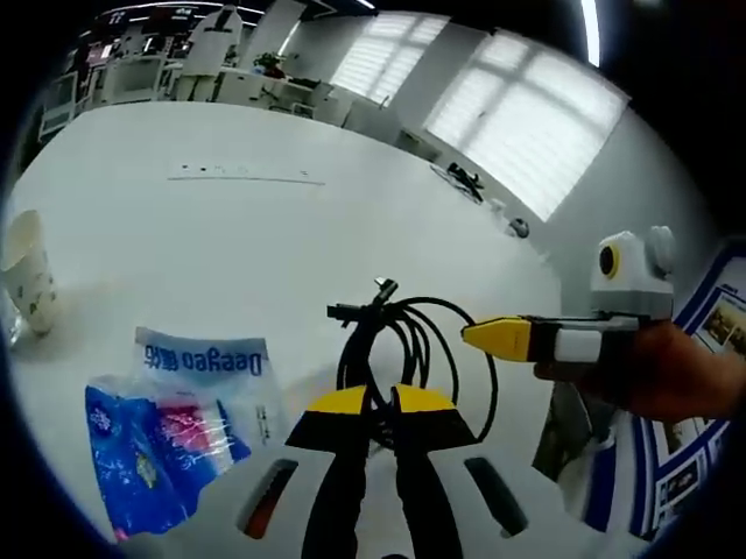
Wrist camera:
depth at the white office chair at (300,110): 226.2 cm
